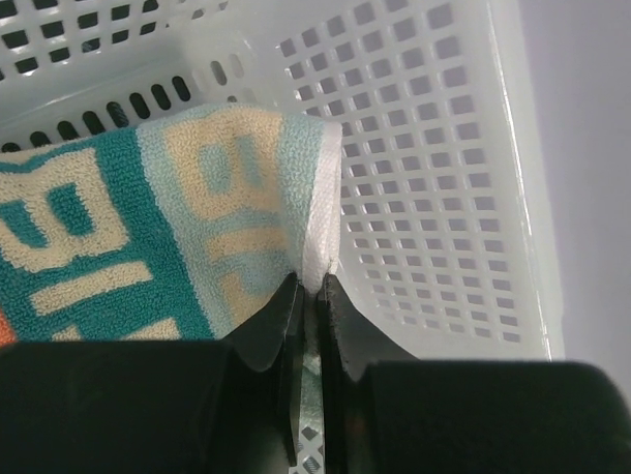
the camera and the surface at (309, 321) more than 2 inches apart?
Yes
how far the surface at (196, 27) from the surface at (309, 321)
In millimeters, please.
127 millimeters
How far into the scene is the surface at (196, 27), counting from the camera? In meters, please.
0.164 meters
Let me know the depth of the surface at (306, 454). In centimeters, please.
20.8 centimeters
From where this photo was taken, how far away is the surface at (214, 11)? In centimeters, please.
16.1 centimeters
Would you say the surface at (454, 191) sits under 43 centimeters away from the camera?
Yes
